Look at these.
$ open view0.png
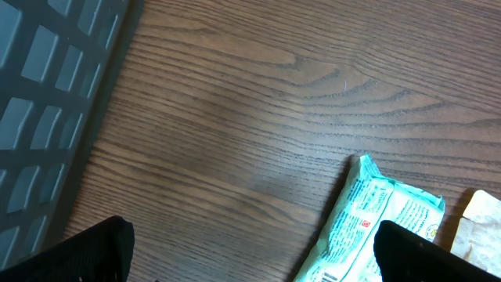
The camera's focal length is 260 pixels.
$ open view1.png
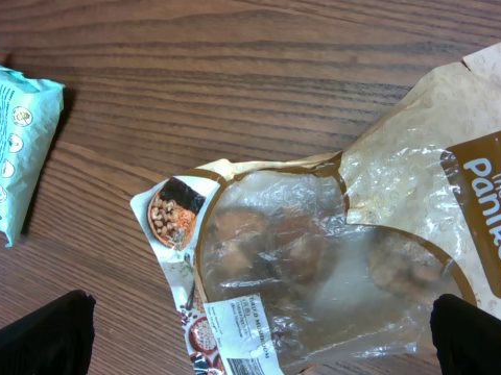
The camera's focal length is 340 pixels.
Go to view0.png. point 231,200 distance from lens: 21.3 cm
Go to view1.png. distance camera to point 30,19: 26.4 cm
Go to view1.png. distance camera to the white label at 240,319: 17.7 cm
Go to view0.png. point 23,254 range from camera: 15.6 cm
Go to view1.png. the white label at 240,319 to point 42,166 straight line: 19.0 cm
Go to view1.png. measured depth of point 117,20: 24.0 cm
